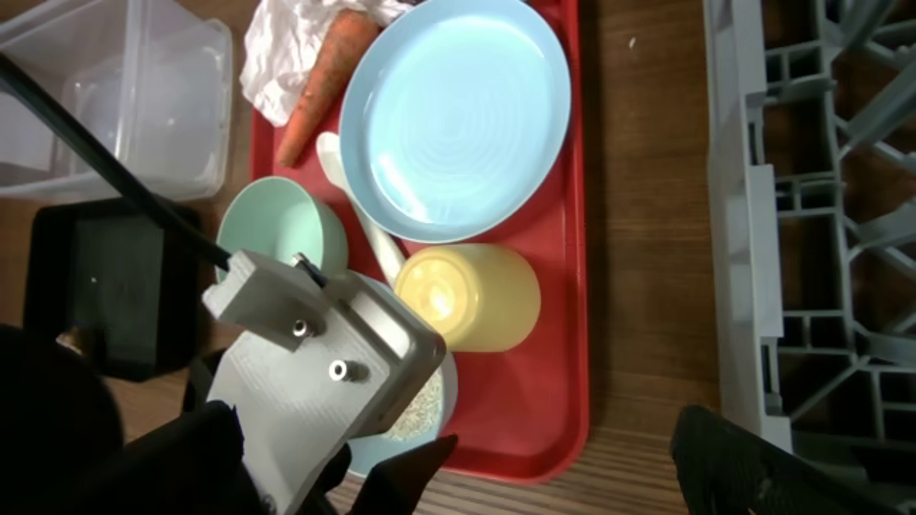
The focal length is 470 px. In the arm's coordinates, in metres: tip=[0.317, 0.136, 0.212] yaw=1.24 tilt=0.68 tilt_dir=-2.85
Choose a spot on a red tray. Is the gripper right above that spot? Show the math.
Red tray: at (520, 419)
Where the gripper would land: (602, 346)
Gap right in the picture: about -0.054 m
Gap up in the picture: about -0.051 m
Picture right, in the arm's axes = (cos(yaw), sin(yaw)) = (cos(1.24), sin(1.24)) = (0.325, 0.946)
Picture up, in the arm's axes = (-sin(yaw), cos(yaw)) = (-0.946, 0.325)
Move = gap right * picture right + gap up * picture up = -0.054 * (0.325, 0.946) + (-0.051) * (-0.946, 0.325) = (0.031, -0.068) m
Goal = tip + move = (0.317, 0.136) + (0.031, -0.068) = (0.348, 0.068) m
Distance to move = sqrt(0.031^2 + (-0.068)^2) = 0.075 m
Lined up (within 0.02 m)? 0.075 >= 0.02, so no
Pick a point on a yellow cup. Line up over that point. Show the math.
Yellow cup: at (465, 285)
Where the gripper would land: (602, 346)
Gap right in the picture: about -0.057 m
Gap up in the picture: about 0.036 m
Picture right, in the arm's axes = (cos(yaw), sin(yaw)) = (cos(1.24), sin(1.24)) = (0.325, 0.946)
Picture up, in the arm's axes = (-sin(yaw), cos(yaw)) = (-0.946, 0.325)
Move = gap right * picture right + gap up * picture up = -0.057 * (0.325, 0.946) + 0.036 * (-0.946, 0.325) = (-0.053, -0.042) m
Goal = tip + move = (0.317, 0.136) + (-0.053, -0.042) = (0.264, 0.094) m
Distance to move = sqrt((-0.053)^2 + (-0.042)^2) = 0.068 m
Lined up already (within 0.02 m)? 0.068 >= 0.02, so no
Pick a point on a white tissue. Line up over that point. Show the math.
White tissue: at (291, 22)
Where the gripper would land: (602, 346)
Gap right in the picture: about -0.248 m
Gap up in the picture: about 0.268 m
Picture right, in the arm's axes = (cos(yaw), sin(yaw)) = (cos(1.24), sin(1.24)) = (0.325, 0.946)
Picture up, in the arm's axes = (-sin(yaw), cos(yaw)) = (-0.946, 0.325)
Move = gap right * picture right + gap up * picture up = -0.248 * (0.325, 0.946) + 0.268 * (-0.946, 0.325) = (-0.334, -0.148) m
Goal = tip + move = (0.317, 0.136) + (-0.334, -0.148) = (-0.017, -0.012) m
Distance to move = sqrt((-0.334)^2 + (-0.148)^2) = 0.365 m
Lined up already (within 0.02 m)? 0.365 >= 0.02, so no
